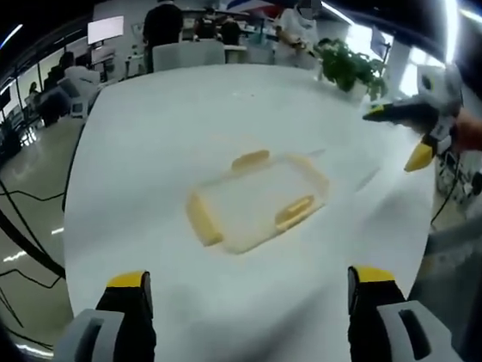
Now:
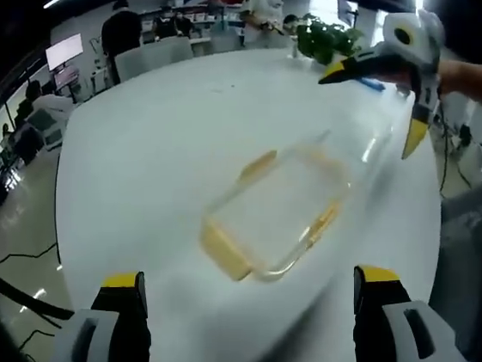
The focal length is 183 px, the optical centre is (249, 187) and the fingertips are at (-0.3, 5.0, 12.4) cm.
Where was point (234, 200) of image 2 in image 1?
[224, 184]
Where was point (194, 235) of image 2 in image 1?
[182, 202]
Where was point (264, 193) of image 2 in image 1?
[250, 184]
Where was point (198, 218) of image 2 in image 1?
[189, 190]
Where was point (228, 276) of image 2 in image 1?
[201, 241]
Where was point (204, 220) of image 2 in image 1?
[192, 192]
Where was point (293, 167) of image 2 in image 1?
[283, 170]
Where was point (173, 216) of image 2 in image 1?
[169, 185]
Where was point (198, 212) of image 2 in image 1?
[190, 186]
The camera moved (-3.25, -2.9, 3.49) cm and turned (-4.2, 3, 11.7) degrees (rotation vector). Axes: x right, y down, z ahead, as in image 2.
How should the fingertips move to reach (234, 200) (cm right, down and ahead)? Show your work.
Same point in image 1: (224, 184)
Lens distortion: small
Corrected for the turn = (224, 184) rotated by (4.2, -3, -11.7) degrees = (213, 177)
Parallax in y = 177 - 200 = -23 px
Pixels from centre = 177 - 187 = -10 px
Depth = (focal length * move down - pixels from centre * move ahead) / parallax = (183 * (-2.9) - (-10) * 3.49) / (-23) = (-530.7 - (-34.9)) / (-23) = -495.8 / (-23) = 21.6 cm
Right of the camera = (x - centre x) * depth / focal length = (234 - 249) * 21.6 / 183 = -1.8 cm
Down from the camera = (y - centre y) * depth / focal length = (200 - 187) * 21.6 / 183 = 1.5 cm
Offset = (right, down, depth) - fingertips = (-1.8, 1.5, 21.6) - (-0.3, 5.0, 12.4) = (-1.5, -3.5, 9.2) cm
Would closing now pinch that exact spot? no
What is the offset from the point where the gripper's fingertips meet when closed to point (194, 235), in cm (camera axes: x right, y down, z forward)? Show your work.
Same point in image 1: (182, 202)
Lens distortion: small
Corrected for the turn = (182, 202) rotated by (4.2, -3, -11.7) degrees = (175, 203)
Parallax in y = 203 - 235 = -32 px
Pixels from centre = 203 - 187 = 16 px
Depth = (focal length * move down - pixels from centre * move ahead) / parallax = (183 * (-2.9) - 16 * 3.49) / (-32) = (-530.7 - 55.84) / (-32) = -586.54 / (-32) = 18.3 cm
Right of the camera ≈ -5.8 cm
Down from the camera ≈ 5.0 cm
Offset = (right, down, depth) - fingertips = (-5.8, 5.0, 18.3) - (-0.3, 5.0, 12.4) = (-5.5, 0.0, 5.9) cm
Would closing now pinch that exact spot? no
